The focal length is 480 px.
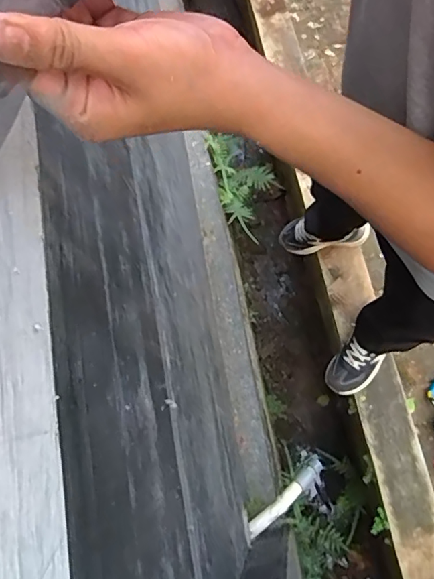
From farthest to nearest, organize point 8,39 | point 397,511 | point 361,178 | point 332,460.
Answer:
point 332,460
point 397,511
point 361,178
point 8,39

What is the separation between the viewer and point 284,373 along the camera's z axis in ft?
6.329

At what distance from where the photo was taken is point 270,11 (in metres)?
1.759

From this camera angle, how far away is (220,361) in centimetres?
138.0

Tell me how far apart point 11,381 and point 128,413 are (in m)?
0.276

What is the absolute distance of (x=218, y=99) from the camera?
233mm

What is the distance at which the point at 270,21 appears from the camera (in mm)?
1755

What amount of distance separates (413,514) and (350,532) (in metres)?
0.332

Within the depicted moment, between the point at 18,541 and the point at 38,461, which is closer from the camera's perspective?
the point at 18,541

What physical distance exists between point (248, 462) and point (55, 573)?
114.0 cm

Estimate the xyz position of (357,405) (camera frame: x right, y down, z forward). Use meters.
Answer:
(0.386, 0.310, 1.275)

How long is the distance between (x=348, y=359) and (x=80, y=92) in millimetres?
1114

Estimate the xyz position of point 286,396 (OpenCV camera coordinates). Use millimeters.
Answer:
(280, 413, 1878)

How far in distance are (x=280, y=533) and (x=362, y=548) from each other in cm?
69.4

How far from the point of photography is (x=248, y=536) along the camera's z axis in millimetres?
1086

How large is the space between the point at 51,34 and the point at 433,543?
1.335m

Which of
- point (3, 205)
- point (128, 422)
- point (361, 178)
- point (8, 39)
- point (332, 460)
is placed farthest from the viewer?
point (332, 460)

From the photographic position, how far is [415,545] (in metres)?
1.150

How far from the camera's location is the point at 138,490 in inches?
18.10

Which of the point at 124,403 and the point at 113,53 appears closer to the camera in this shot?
the point at 113,53

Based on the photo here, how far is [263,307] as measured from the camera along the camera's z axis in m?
2.032

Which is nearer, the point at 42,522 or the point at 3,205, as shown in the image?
the point at 42,522

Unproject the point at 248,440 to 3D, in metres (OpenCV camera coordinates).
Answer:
(0.092, 0.403, 1.316)
